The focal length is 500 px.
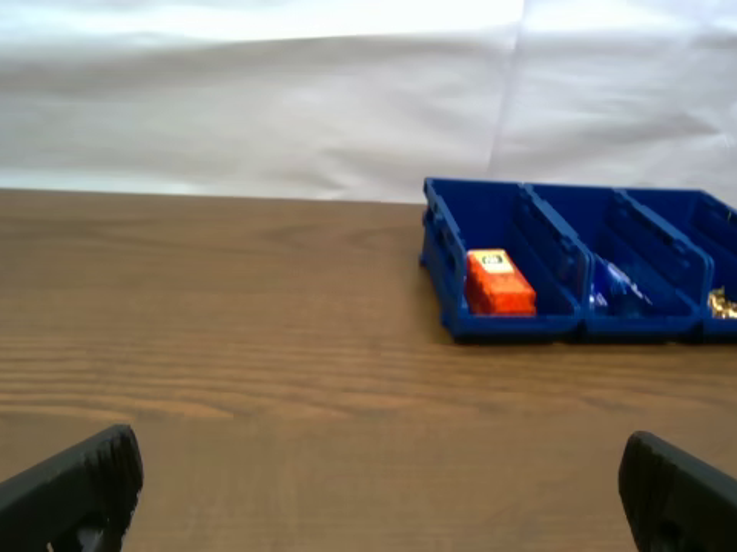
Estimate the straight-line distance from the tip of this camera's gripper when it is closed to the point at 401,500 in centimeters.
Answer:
20.1

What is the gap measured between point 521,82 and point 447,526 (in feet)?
1.57

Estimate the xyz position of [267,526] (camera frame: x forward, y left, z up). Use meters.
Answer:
(0.257, 0.052, -0.130)

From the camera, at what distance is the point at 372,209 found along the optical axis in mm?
608

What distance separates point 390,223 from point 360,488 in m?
0.35

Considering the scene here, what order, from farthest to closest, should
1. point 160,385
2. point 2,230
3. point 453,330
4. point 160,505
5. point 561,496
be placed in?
point 2,230 > point 453,330 > point 160,385 > point 561,496 > point 160,505

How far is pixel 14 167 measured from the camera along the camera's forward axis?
0.58 metres

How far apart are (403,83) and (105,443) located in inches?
20.84

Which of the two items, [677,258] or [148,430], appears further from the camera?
[677,258]

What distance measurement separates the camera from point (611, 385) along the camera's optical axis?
1.203 feet

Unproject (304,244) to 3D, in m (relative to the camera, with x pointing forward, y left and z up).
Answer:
(0.522, 0.066, 0.033)

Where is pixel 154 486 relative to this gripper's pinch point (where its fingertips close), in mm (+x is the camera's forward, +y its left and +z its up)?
(176, 119, -80)

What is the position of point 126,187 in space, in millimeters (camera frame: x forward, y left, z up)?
(598, 291, 106)

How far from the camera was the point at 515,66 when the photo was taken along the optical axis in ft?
1.80

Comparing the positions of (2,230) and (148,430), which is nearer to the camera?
(148,430)

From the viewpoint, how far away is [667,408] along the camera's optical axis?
0.35 meters

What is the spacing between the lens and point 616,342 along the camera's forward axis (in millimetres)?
411

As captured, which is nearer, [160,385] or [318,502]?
[318,502]

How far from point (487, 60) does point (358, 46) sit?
0.465 ft

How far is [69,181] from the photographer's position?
0.59 meters

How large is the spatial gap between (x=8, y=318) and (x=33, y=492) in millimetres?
388

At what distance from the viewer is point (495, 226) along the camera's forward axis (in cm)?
50.3

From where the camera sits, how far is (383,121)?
0.57 meters

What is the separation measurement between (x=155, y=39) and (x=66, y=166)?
18.8 cm

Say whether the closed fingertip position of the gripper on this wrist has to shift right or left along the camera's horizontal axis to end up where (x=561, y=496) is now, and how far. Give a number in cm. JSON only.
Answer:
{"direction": "right", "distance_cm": 11.0}

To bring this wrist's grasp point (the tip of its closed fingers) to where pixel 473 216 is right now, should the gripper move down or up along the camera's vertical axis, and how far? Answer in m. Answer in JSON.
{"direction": "up", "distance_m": 0.095}

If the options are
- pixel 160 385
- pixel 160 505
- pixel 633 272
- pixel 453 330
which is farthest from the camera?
pixel 633 272
